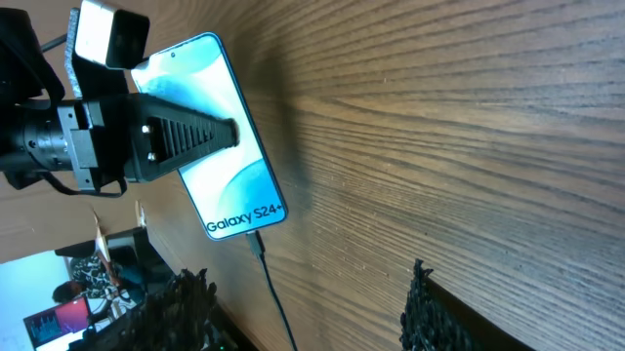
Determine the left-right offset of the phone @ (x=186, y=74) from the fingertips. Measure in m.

For the phone @ (x=186, y=74): 0.094 m left.

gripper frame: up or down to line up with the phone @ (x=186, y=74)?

The gripper should go up.

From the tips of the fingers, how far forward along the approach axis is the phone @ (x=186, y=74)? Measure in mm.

174 mm or so.

